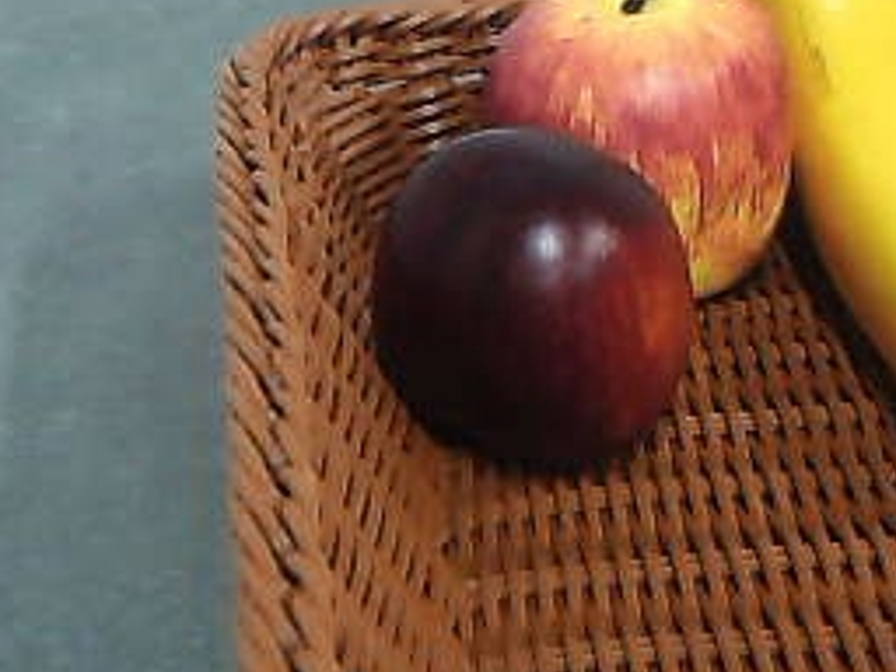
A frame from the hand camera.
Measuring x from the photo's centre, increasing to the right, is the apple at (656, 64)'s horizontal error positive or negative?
Positive.
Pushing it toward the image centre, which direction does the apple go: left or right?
Left.
